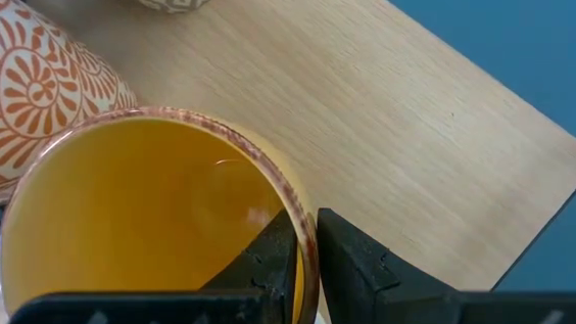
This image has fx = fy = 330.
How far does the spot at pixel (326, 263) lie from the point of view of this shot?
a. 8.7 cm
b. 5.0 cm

a

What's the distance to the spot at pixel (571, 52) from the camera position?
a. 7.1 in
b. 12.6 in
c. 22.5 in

a

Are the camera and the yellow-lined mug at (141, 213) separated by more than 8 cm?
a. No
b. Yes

b

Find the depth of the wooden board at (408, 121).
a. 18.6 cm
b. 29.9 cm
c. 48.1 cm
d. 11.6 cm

a

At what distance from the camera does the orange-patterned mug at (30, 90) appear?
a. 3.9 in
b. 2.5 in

a

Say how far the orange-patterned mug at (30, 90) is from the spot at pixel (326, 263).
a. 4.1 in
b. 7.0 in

a

